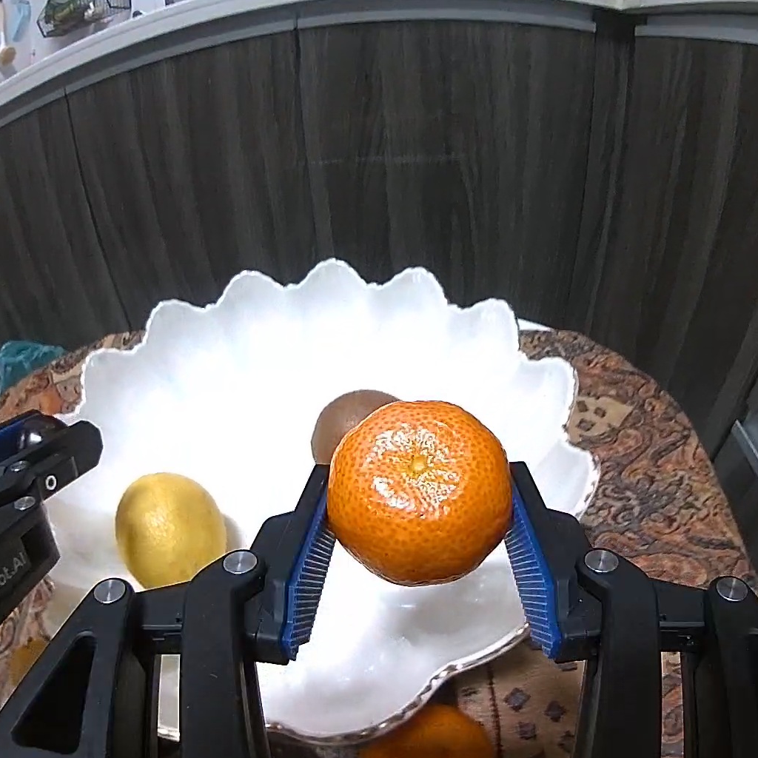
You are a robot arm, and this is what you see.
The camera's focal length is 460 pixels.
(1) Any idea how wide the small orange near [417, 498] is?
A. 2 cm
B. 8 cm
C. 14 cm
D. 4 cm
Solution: D. 4 cm
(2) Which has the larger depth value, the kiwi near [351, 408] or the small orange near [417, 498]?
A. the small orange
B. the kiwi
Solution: B. the kiwi
